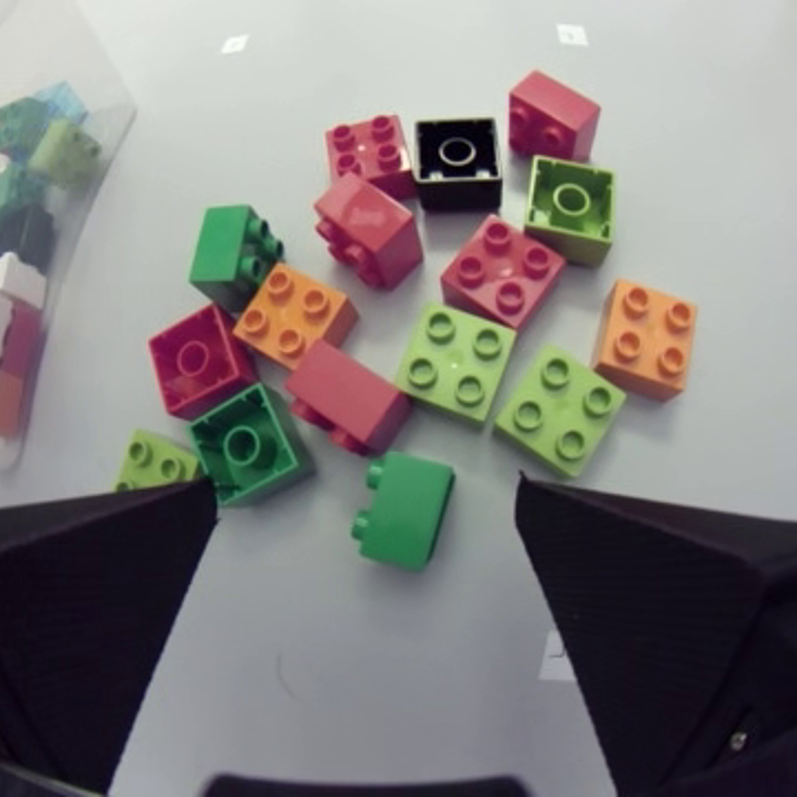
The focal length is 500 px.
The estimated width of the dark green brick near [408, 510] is 0.8 inches.
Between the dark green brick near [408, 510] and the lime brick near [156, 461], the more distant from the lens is the lime brick.
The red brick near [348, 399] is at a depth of 5.8 inches.
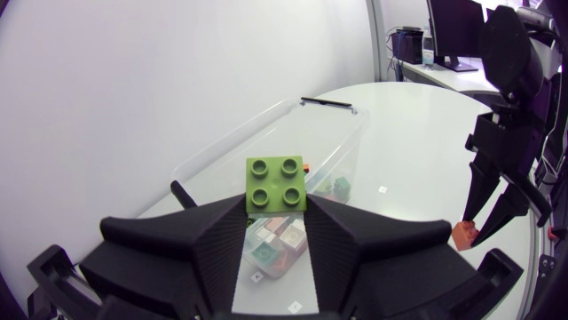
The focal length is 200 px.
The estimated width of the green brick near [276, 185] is 1.2 inches.
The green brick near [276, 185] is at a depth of 4.0 inches.
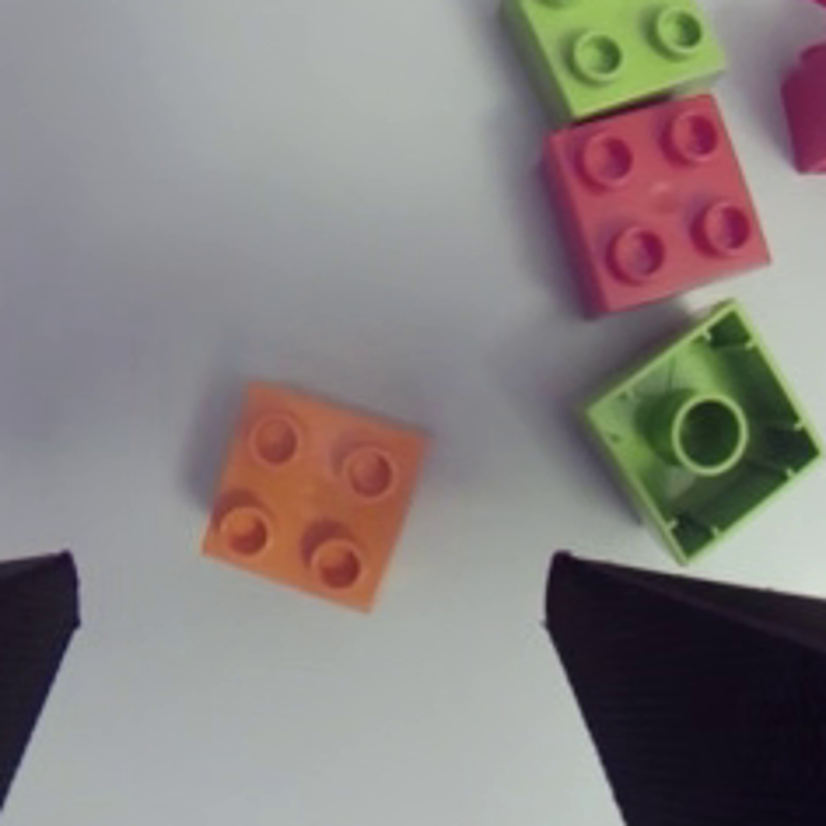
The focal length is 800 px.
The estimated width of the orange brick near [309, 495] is 1.2 inches.
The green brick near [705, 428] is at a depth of 4.8 inches.
